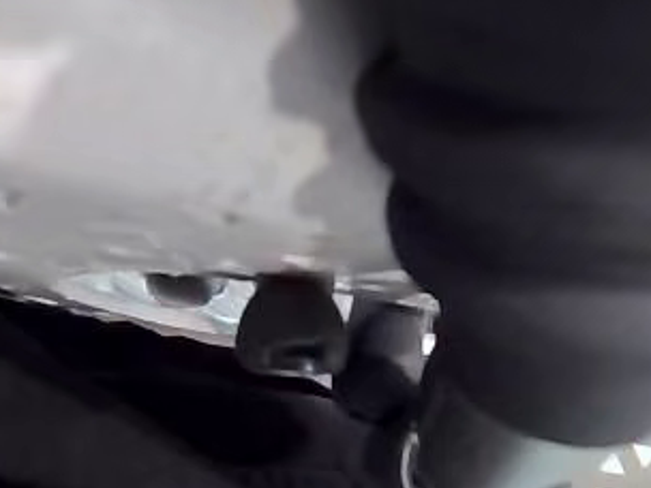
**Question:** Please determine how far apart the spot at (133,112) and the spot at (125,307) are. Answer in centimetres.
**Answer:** 8.8 cm.

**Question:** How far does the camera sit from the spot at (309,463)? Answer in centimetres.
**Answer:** 14.5 cm.

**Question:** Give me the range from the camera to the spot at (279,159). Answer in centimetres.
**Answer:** 8.0 cm.

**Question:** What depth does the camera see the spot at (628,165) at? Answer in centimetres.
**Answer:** 5.6 cm.

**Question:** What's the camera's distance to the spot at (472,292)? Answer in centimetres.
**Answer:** 7.0 cm.

